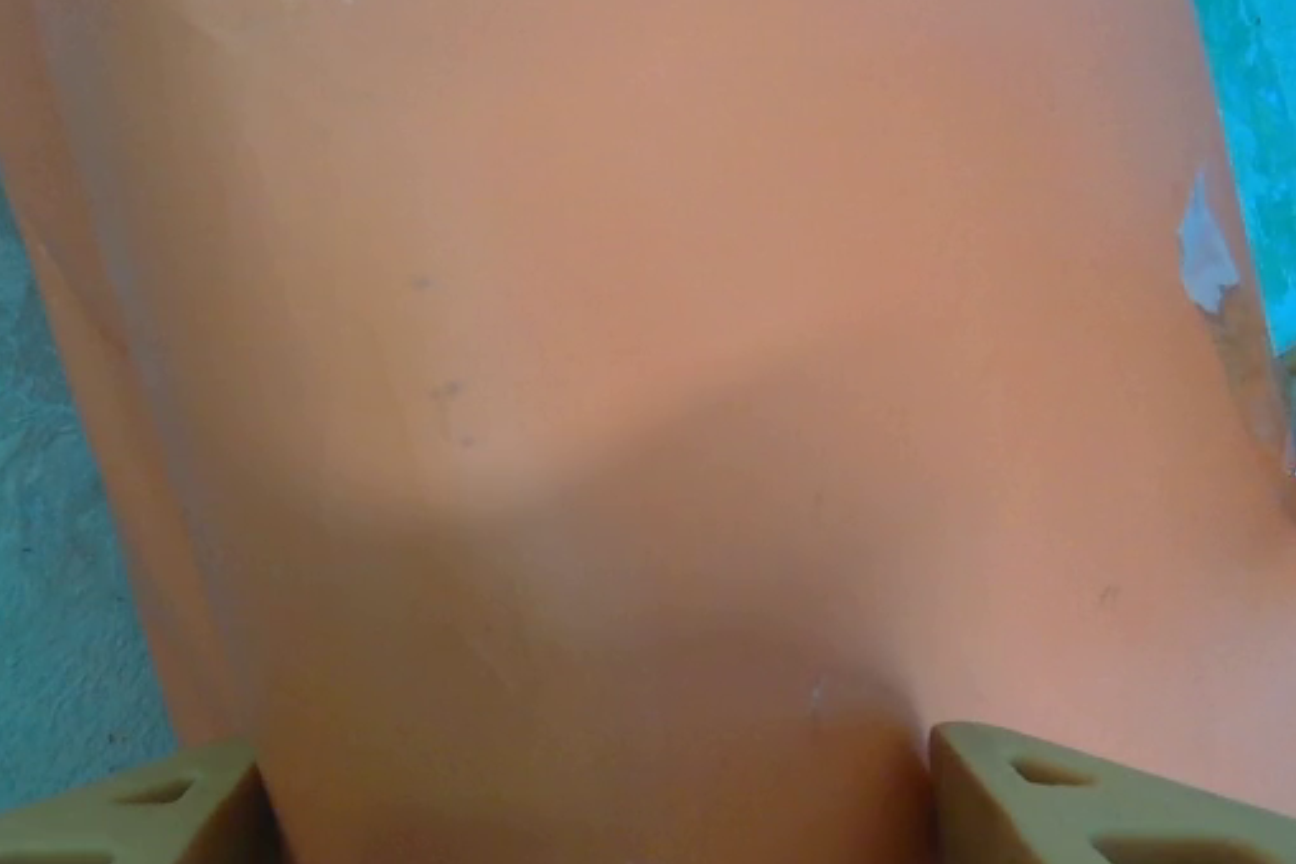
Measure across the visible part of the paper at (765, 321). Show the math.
Physical size ≈ 15.2 cm
Edge pixels: (106, 475), (1235, 212)
Apparent size = √((1235 − 106)² + (475 − 212)²) = 1159 px
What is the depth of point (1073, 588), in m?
0.11
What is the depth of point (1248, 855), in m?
0.07
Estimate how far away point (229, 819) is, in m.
0.08
